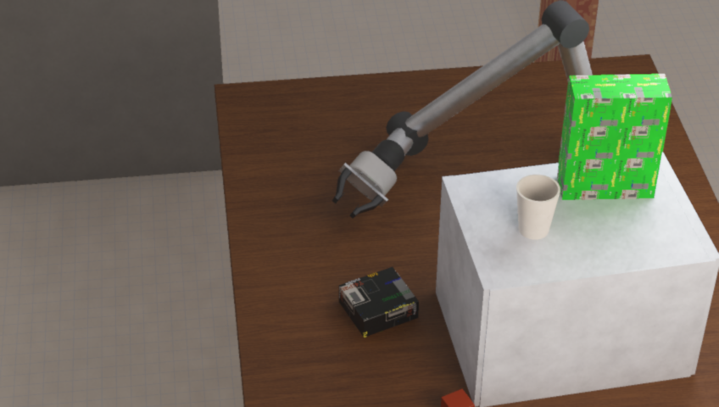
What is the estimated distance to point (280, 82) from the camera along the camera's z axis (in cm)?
314.2

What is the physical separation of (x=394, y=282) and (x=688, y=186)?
0.647m

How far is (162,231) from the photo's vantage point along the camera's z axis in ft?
12.443

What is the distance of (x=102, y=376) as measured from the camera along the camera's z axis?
3428 mm

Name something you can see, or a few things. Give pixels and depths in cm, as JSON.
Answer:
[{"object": "box", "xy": [613, 136], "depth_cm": 238.4}]

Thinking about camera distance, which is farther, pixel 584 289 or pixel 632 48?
pixel 632 48

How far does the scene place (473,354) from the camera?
2.438 meters

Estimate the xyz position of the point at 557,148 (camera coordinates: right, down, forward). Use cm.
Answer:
(38.7, -10.7, 298.6)

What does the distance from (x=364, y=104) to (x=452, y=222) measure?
671 mm

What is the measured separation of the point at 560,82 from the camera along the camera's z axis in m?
3.150

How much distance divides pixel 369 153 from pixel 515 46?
0.330 meters

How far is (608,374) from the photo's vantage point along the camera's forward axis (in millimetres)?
2491

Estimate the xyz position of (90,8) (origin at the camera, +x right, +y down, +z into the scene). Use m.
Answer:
(-0.634, -0.460, 3.597)

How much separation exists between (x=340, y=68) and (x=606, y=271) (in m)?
2.080

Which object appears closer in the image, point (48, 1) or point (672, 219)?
point (672, 219)

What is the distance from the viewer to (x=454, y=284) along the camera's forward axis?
251.4 centimetres

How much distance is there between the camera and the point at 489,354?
2401 mm
